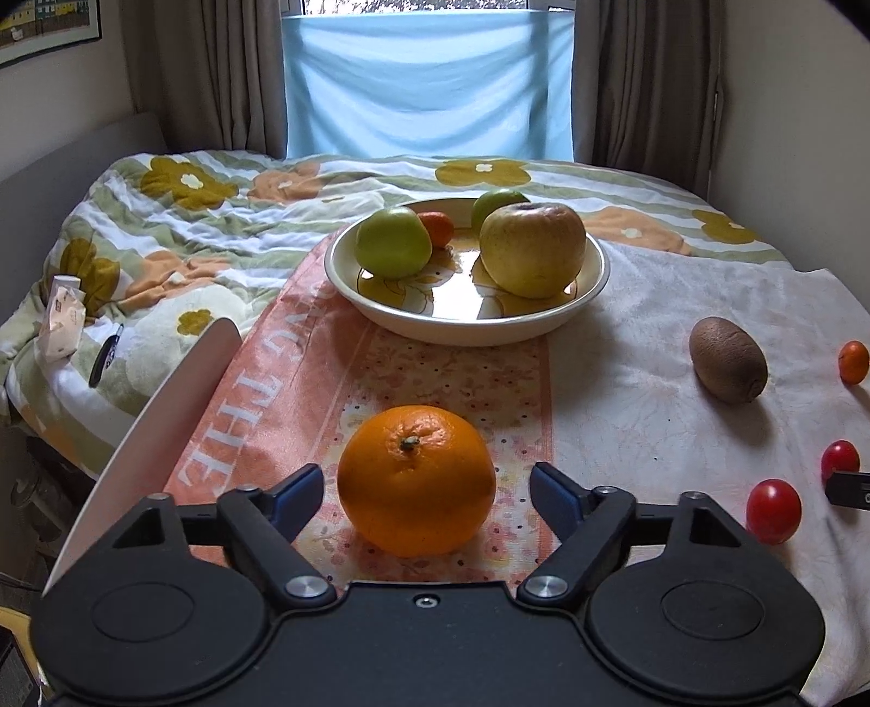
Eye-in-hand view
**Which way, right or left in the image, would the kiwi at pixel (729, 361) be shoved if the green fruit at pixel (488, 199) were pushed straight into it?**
Right

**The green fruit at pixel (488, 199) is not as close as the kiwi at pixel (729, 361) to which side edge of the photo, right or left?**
Right

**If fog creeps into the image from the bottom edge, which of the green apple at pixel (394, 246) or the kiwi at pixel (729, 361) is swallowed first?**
The kiwi

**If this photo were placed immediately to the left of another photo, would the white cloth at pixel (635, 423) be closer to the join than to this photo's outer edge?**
Yes

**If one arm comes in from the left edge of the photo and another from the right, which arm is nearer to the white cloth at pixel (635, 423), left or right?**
Right

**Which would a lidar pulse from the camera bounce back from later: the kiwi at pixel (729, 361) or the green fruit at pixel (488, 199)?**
The green fruit

